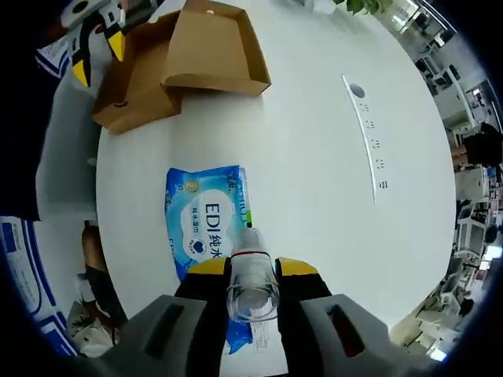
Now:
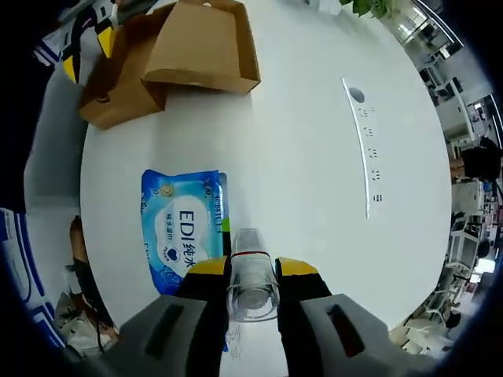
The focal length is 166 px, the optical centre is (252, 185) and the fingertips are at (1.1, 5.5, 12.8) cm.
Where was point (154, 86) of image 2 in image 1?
[172, 90]
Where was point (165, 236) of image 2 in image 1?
[191, 229]
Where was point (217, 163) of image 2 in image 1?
[233, 161]
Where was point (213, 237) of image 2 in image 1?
[238, 227]
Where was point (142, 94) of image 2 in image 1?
[158, 98]
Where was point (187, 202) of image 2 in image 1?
[212, 195]
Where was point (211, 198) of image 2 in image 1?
[234, 190]
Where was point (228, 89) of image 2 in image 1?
[239, 92]
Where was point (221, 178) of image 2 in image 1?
[241, 173]
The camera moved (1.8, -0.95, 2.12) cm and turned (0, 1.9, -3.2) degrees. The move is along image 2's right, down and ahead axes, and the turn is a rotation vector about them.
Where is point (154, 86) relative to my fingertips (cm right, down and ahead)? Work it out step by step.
Match in image 1: (172, 90)
Lens distortion: too large to triangulate
Estimated depth ≈ 18.0 cm
Right of the camera ≈ -14.4 cm
Down from the camera ≈ -14.7 cm
From the fingertips = (right, down, depth) - fingertips = (-14.4, -14.7, 18.0) - (1.1, 5.5, 12.8) = (-15.5, -20.2, 5.2) cm
Between the fingers? no
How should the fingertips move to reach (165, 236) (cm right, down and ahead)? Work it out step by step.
Match in image 1: (191, 229)
Lens distortion: too large to triangulate
Estimated depth ≈ 18.1 cm
Right of the camera ≈ -10.9 cm
Down from the camera ≈ 6.4 cm
From the fingertips = (right, down, depth) - fingertips = (-10.9, 6.4, 18.1) - (1.1, 5.5, 12.8) = (-12.0, 0.9, 5.3) cm
Between the fingers? no
